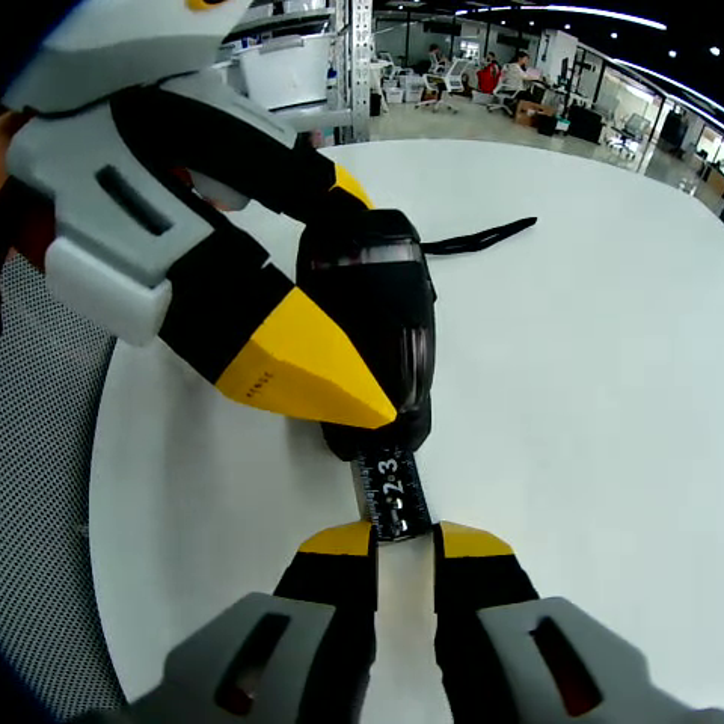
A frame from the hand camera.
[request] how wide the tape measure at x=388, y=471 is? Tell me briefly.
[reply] To fit around the tape measure at x=388, y=471, the fingers should spread 2.3 cm.
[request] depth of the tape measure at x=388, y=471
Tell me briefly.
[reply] The distance between the lens and the tape measure at x=388, y=471 is 12.6 cm.
